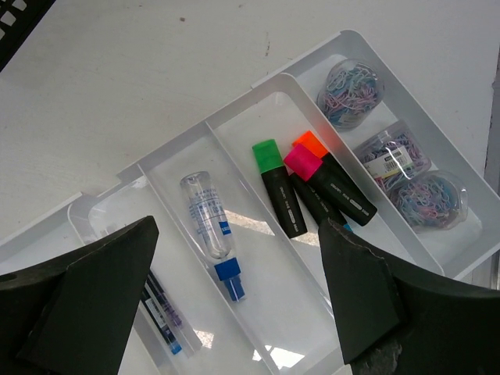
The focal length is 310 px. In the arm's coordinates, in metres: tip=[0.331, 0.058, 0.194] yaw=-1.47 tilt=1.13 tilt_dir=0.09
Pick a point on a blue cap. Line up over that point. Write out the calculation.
Blue cap: pixel (228, 269)
Where the gripper would land: (241, 247)
Gap right in the picture ≈ -0.012 m
Gap up in the picture ≈ -0.022 m
Picture right, in the arm's axes = (cos(yaw), sin(yaw)) = (cos(-1.47), sin(-1.47)) = (0.101, -0.995)
Picture up, in the arm's axes = (-sin(yaw), cos(yaw)) = (0.995, 0.101)
Move = gap right * picture right + gap up * picture up = -0.012 * (0.101, -0.995) + (-0.022) * (0.995, 0.101) = (-0.023, 0.010) m
Goal = tip + move = (0.331, 0.058) + (-0.023, 0.010) = (0.308, 0.068) m
Distance to move = sqrt((-0.023)^2 + 0.010^2) = 0.025 m
Already lined up (within 0.02 m)? 0.025 >= 0.02, so no
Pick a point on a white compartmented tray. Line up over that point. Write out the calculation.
White compartmented tray: pixel (280, 331)
Where the gripper would land: (241, 247)
Gap right in the picture ≈ 0.039 m
Gap up in the picture ≈ -0.081 m
Picture right, in the arm's axes = (cos(yaw), sin(yaw)) = (cos(-1.47), sin(-1.47)) = (0.101, -0.995)
Picture up, in the arm's axes = (-sin(yaw), cos(yaw)) = (0.995, 0.101)
Move = gap right * picture right + gap up * picture up = 0.039 * (0.101, -0.995) + (-0.081) * (0.995, 0.101) = (-0.077, -0.047) m
Goal = tip + move = (0.331, 0.058) + (-0.077, -0.047) = (0.254, 0.011) m
Distance to move = sqrt((-0.077)^2 + (-0.047)^2) = 0.090 m
Already lined up (within 0.02 m)? 0.090 >= 0.02, so no
